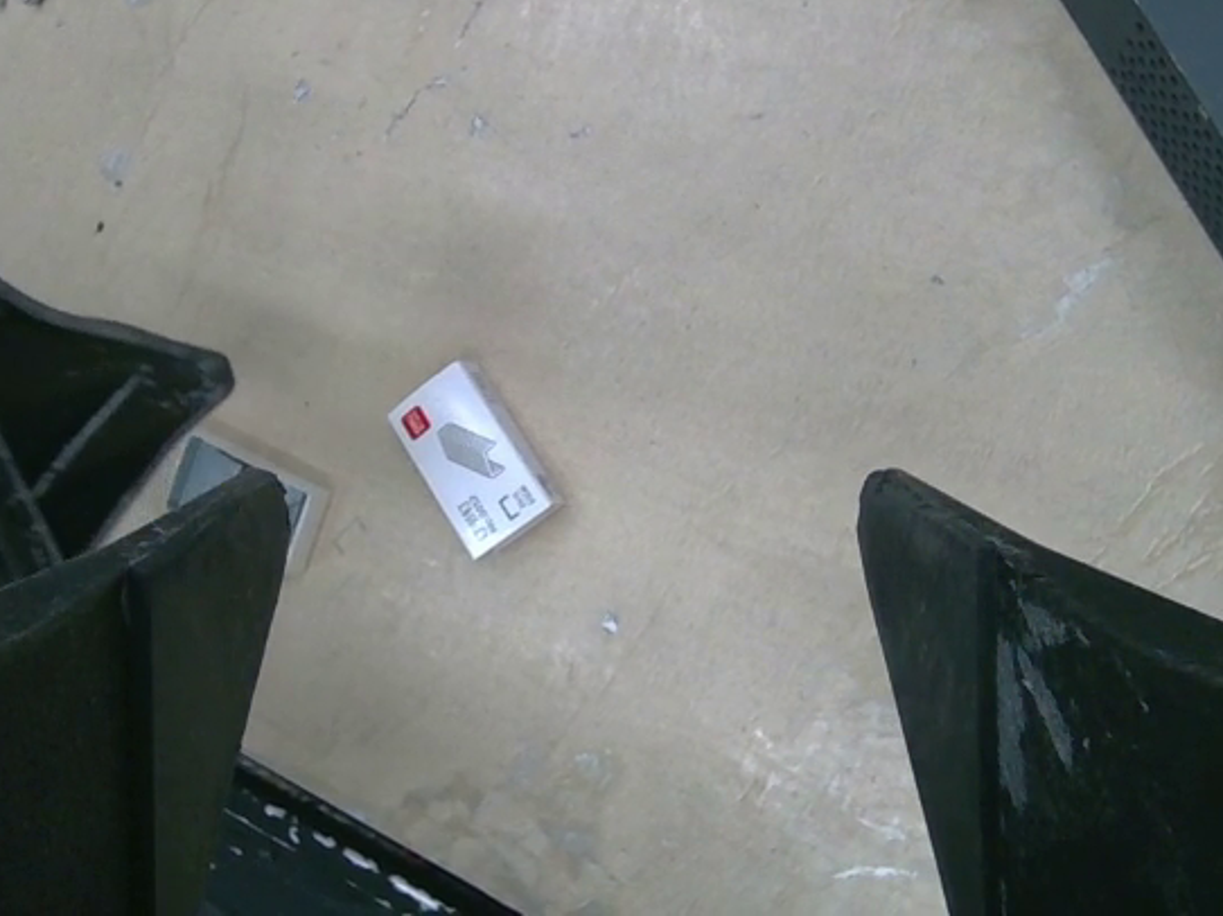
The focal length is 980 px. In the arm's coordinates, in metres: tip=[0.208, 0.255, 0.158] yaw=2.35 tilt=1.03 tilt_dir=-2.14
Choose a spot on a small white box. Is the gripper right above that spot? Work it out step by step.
Small white box: pixel (474, 459)
Spot straight below the gripper: (752, 485)
Gap right in the image ≈ -0.081 m
Gap up in the image ≈ 0.008 m
Image right, in the arm's axes = (cos(yaw), sin(yaw)) = (cos(2.35), sin(2.35)) = (-0.703, 0.711)
Image up, in the arm's axes = (-sin(yaw), cos(yaw)) = (-0.711, -0.703)
Move = gap right × image right + gap up × image up = -0.081 × (-0.703, 0.711) + 0.008 × (-0.711, -0.703) = (0.051, -0.063) m
Target = tip + move = (0.208, 0.255) + (0.051, -0.063) = (0.259, 0.192) m
Length of the move = √(0.051² + (-0.063)²) = 0.081 m
Lined up (within 0.02 m)? 0.081 ≥ 0.02, so no
